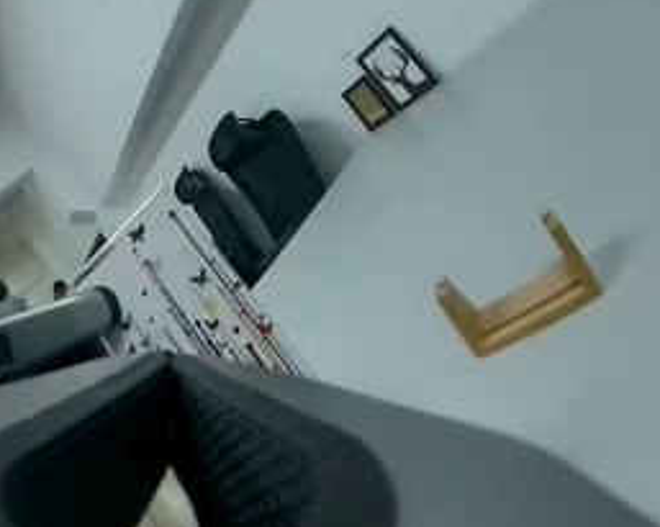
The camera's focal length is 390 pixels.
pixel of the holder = 527,309
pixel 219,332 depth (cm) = 18.0
